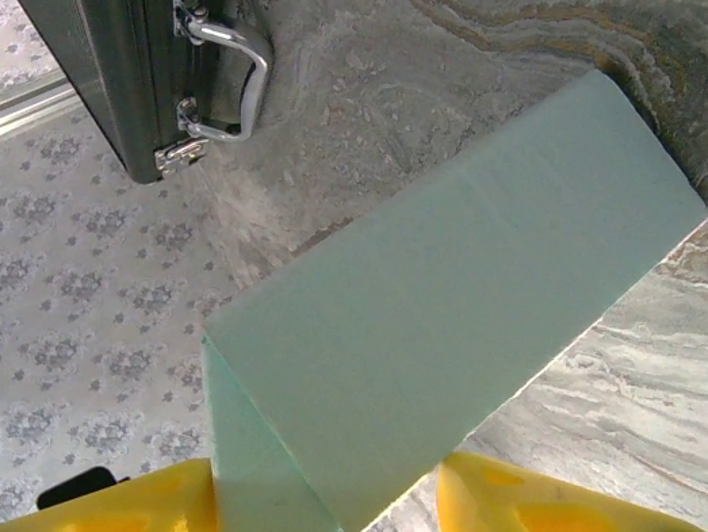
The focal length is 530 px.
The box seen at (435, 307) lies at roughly 9.5 cm from the camera.
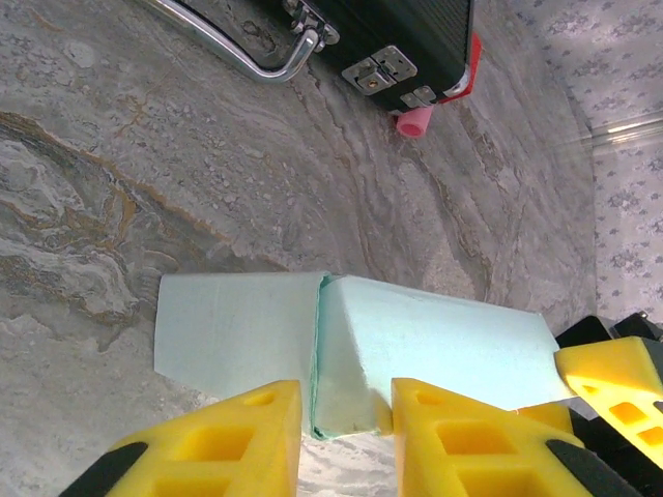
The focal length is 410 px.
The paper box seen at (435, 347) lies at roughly 12.3 cm from the camera.
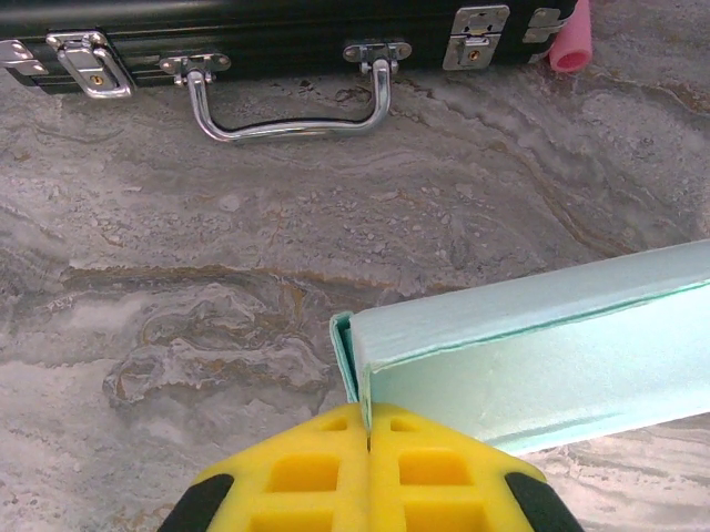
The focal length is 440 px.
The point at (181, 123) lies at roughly 24.6 cm from the camera.
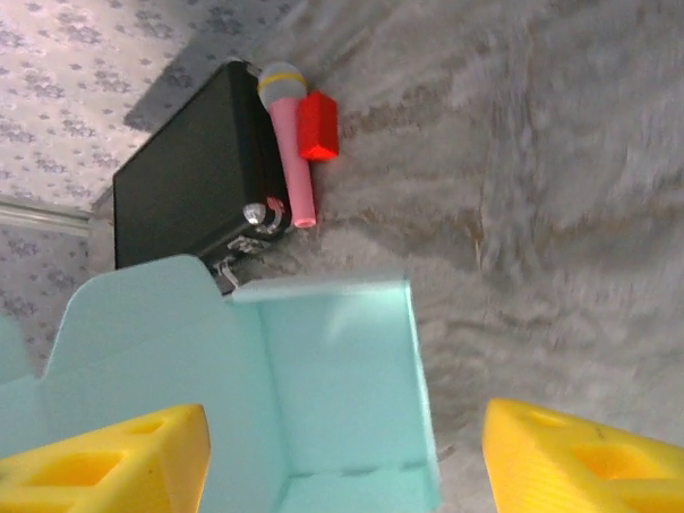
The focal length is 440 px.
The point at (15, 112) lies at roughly 62.5 cm from the camera.
